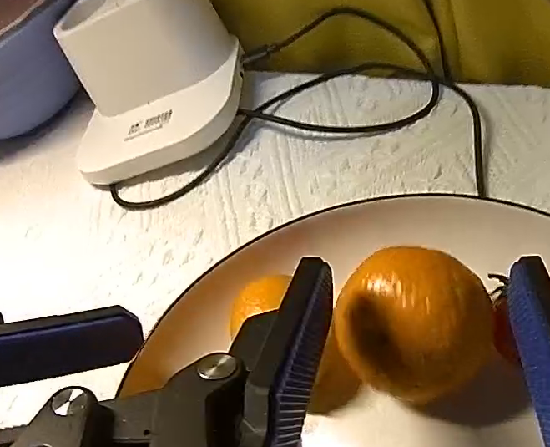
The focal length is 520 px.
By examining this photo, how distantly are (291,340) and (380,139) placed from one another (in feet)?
0.52

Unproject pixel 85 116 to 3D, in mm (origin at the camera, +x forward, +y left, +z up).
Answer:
(331, 132, 66)

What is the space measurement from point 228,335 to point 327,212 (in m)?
0.06

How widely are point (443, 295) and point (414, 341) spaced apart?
13mm

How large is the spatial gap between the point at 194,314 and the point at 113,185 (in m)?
0.13

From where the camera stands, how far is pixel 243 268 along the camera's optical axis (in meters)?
0.18

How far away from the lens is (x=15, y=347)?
136 millimetres

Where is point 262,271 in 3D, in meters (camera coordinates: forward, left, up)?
(0.177, 0.005, -0.017)

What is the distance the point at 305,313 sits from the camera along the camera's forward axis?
4.15 inches

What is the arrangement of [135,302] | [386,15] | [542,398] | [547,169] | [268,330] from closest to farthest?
[542,398] → [268,330] → [547,169] → [135,302] → [386,15]

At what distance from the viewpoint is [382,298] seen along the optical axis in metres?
0.12

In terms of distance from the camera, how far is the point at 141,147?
0.852 ft

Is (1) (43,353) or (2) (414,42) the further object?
(2) (414,42)

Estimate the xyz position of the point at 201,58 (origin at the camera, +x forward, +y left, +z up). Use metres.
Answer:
(0.271, 0.043, 0.088)

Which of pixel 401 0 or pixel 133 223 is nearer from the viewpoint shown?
pixel 401 0

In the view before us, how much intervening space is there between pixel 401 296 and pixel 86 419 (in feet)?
0.26

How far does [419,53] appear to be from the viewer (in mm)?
252

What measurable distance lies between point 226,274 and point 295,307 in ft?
0.24

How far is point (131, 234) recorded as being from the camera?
0.25 m

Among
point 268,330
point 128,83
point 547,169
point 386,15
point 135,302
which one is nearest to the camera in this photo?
point 268,330

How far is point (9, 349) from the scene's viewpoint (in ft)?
0.44

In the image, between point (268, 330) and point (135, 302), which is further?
point (135, 302)

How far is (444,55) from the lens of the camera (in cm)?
24.6
